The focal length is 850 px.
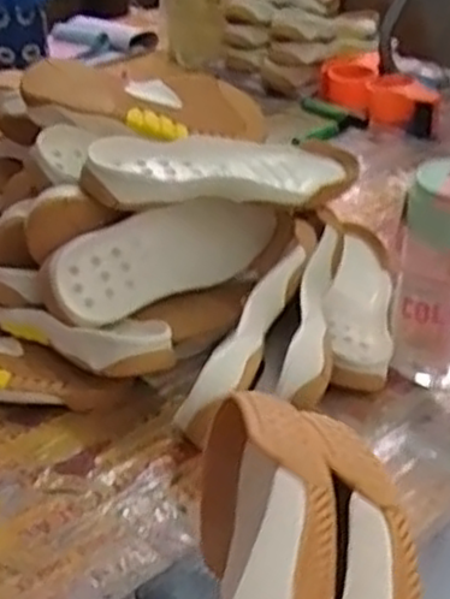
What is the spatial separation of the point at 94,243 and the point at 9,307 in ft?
0.337

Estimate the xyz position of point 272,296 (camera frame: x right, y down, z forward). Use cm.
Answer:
(4.0, -0.2, 72.6)

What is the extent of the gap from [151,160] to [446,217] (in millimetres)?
275

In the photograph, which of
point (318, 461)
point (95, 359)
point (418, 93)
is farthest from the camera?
point (418, 93)

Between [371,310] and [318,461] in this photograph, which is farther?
[371,310]

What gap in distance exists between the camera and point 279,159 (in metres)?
0.850

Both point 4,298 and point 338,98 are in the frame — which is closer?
point 4,298

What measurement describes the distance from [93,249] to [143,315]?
0.075 m

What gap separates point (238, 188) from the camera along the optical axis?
2.581 ft

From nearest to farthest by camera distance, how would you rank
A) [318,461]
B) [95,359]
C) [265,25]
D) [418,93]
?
[318,461]
[95,359]
[418,93]
[265,25]

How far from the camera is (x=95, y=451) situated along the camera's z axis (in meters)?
0.686

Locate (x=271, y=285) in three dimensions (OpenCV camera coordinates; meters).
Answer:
(0.039, -0.011, 0.728)

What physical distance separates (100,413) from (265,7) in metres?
1.005

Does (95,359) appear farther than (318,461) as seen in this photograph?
Yes

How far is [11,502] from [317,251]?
0.338m

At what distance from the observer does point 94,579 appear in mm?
570

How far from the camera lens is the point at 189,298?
0.778m

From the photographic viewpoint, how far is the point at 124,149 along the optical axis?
804 millimetres

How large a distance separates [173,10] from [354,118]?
0.506m

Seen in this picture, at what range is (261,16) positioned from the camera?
152.6 centimetres

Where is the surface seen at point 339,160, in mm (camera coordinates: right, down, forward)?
(112, -135, 860)

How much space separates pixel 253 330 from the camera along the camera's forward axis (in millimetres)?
699

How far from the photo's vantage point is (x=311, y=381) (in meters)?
0.667
